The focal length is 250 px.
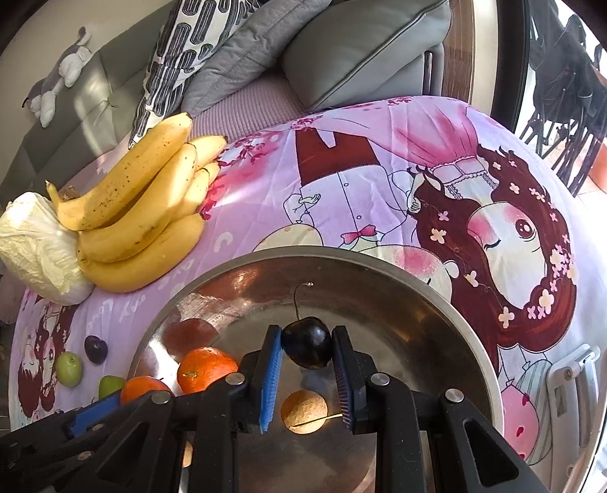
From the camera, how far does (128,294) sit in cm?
21.4

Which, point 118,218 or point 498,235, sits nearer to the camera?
point 498,235

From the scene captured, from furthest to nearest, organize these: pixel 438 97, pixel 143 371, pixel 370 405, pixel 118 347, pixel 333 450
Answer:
pixel 438 97 → pixel 118 347 → pixel 143 371 → pixel 333 450 → pixel 370 405

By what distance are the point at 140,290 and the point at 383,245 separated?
234 mm

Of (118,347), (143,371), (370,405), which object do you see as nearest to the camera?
(370,405)

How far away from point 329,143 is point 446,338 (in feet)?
0.76

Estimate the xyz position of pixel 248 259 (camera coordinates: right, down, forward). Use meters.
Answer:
(-0.035, 0.008, 0.157)

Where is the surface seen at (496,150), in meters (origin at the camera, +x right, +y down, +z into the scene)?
(0.211, -0.112, 0.196)

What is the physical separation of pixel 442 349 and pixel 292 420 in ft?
0.29

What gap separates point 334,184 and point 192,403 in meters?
0.20

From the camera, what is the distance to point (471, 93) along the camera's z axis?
422 mm

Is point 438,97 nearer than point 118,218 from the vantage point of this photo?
No

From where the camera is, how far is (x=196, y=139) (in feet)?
0.73

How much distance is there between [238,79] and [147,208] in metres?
0.36

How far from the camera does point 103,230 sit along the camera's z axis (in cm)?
18.5

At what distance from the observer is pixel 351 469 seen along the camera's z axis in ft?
0.32

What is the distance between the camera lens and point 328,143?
0.26m

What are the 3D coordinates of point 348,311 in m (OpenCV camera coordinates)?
(0.028, 0.040, 0.148)

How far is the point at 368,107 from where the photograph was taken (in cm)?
29.6

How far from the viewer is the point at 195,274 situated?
20.0 centimetres

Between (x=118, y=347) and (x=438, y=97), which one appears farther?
(x=438, y=97)

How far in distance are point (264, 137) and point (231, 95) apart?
0.23 m

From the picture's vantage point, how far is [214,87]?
1.254 ft
